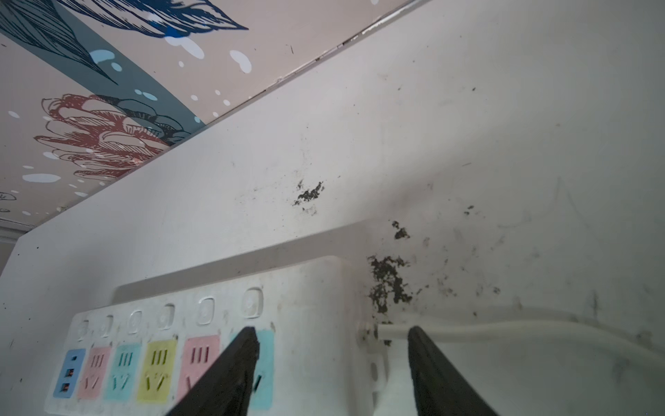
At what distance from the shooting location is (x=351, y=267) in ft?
0.51

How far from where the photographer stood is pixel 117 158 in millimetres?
410

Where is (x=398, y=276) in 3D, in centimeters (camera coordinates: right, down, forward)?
(4.0, 4.1, 14.0)

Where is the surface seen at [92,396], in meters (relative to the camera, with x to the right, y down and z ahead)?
(-0.188, 0.141, 0.183)

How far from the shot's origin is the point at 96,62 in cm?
27.6

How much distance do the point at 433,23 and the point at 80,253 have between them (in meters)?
0.54

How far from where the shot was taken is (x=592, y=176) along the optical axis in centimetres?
11.5

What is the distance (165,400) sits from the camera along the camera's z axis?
0.489 ft

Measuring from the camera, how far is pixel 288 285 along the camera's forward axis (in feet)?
0.45

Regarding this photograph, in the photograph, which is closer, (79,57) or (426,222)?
(426,222)

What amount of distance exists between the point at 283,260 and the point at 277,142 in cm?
11.3

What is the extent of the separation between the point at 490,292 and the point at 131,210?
0.42 m

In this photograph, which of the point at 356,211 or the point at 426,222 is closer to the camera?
the point at 426,222

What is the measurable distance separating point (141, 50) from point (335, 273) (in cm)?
33.1

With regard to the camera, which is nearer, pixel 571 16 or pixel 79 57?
pixel 571 16

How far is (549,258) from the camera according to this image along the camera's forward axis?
4.41 inches

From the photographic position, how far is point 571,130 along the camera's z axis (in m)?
0.12
